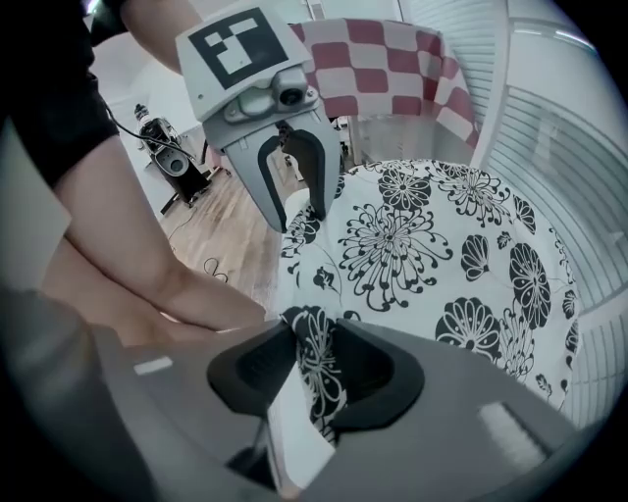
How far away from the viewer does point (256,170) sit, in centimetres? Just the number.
11.7
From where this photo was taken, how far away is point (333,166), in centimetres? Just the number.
14.0
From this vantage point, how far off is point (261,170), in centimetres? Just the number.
12.1
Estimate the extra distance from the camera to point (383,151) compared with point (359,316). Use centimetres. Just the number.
79.6
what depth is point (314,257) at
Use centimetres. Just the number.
13.0
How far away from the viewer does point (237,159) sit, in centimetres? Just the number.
10.6
